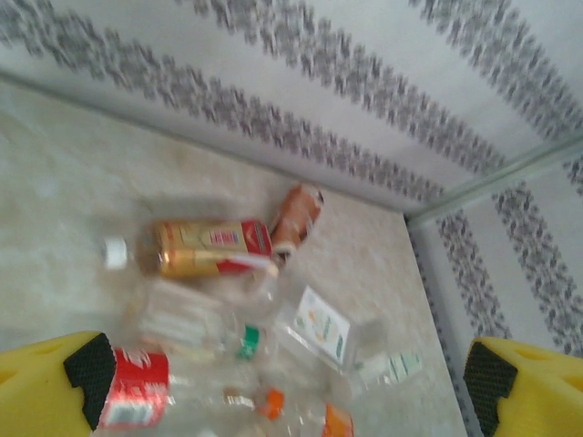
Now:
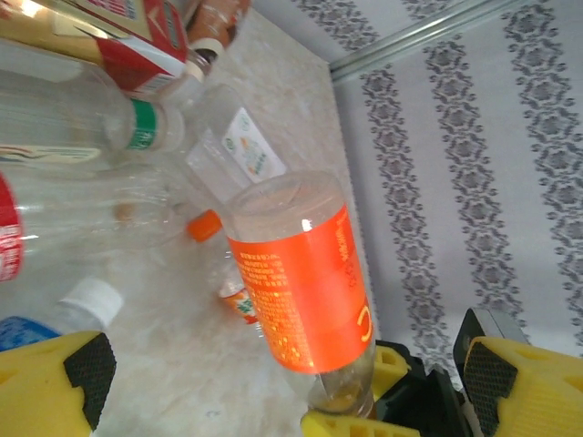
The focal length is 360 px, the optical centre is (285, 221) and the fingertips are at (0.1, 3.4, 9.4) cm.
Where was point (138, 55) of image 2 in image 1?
[238, 265]
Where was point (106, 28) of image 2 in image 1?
[221, 256]
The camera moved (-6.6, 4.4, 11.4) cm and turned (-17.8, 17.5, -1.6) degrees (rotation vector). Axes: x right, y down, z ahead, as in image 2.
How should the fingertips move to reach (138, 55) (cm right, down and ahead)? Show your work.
Same point in image 1: (238, 265)
Lens distortion: small
Without the rotation = (238, 265) rotated by (17.8, -17.5, 1.6) degrees = (116, 147)
Shift in y = 147 - 55 = 92 px
Pixels from centre = 147 - 221 = -74 px
Depth = (focal length * move down - pixels from centre * move ahead) / shift = (360 * 4.4 - (-74) * 11.4) / 92 = (1584 - (-843.6)) / 92 = 2427.6 / 92 = 26.4 cm
Right of the camera: about -10.8 cm
Down from the camera: about -12.3 cm
Offset = (right, down, depth) - fingertips = (-10.8, -12.3, 26.4) - (0.1, 3.4, 9.4) = (-10.9, -15.7, 17.0) cm
Between the fingers? no
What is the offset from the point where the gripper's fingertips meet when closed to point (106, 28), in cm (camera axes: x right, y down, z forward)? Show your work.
Same point in image 1: (221, 256)
Lens distortion: small
Without the rotation = (221, 256) rotated by (17.8, -17.5, 1.6) degrees = (94, 136)
Shift in y = 136 - 28 = 108 px
Pixels from centre = 136 - 221 = -85 px
Depth = (focal length * move down - pixels from centre * move ahead) / shift = (360 * 4.4 - (-85) * 11.4) / 108 = (1584 - (-969)) / 108 = 2553 / 108 = 23.6 cm
Right of the camera: about -11.9 cm
Down from the camera: about -12.8 cm
Offset = (right, down, depth) - fingertips = (-11.9, -12.8, 23.6) - (0.1, 3.4, 9.4) = (-12.0, -16.2, 14.2) cm
Between the fingers? no
